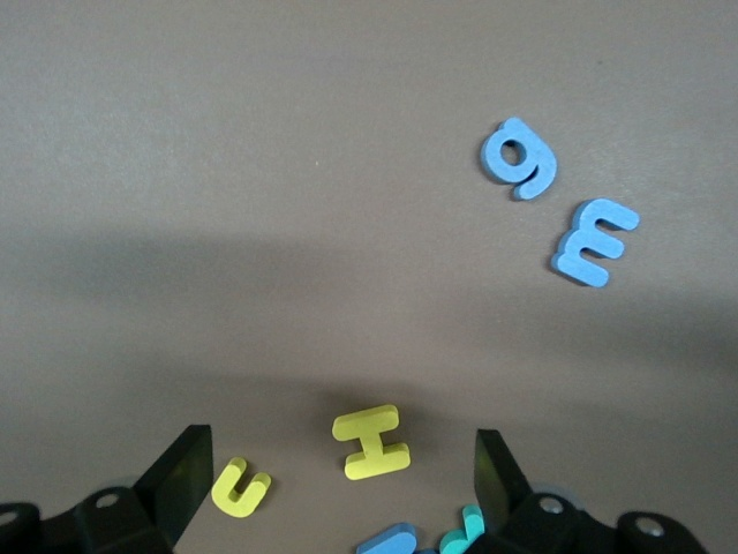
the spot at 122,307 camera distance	211 mm
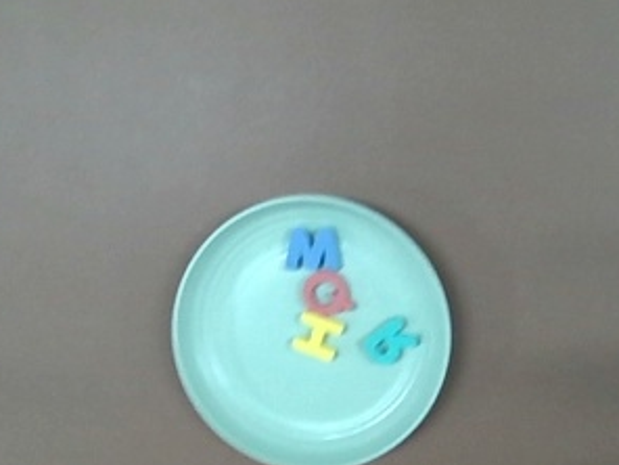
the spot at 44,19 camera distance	607 mm
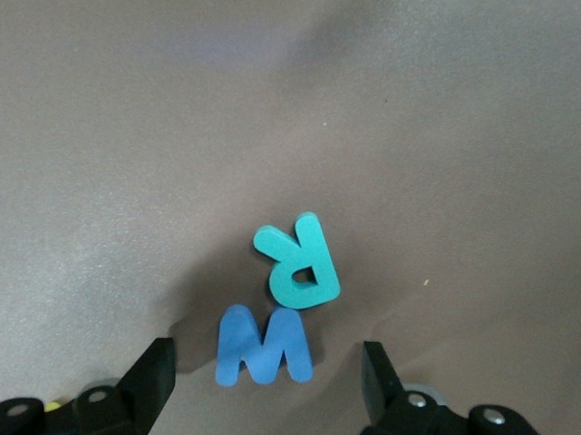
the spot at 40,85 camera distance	134 mm
